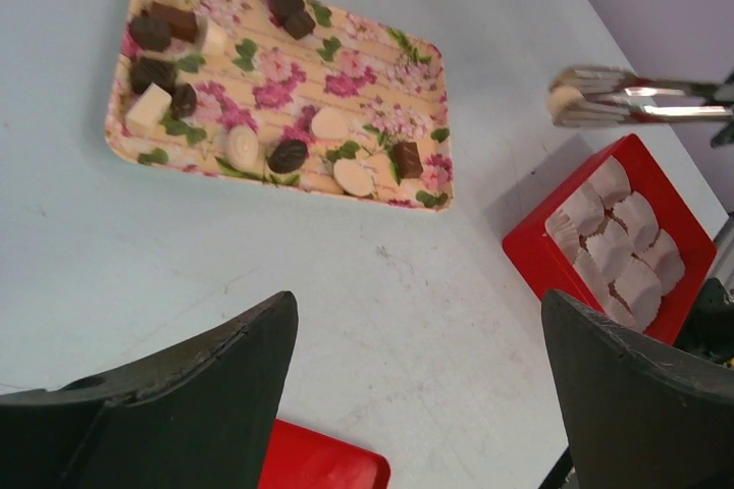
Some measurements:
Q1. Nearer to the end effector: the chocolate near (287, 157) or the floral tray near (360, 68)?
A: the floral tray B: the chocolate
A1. B: the chocolate

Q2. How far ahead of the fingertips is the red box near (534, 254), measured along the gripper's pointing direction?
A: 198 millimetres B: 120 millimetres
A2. A: 198 millimetres

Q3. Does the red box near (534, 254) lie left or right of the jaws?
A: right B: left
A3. A: right

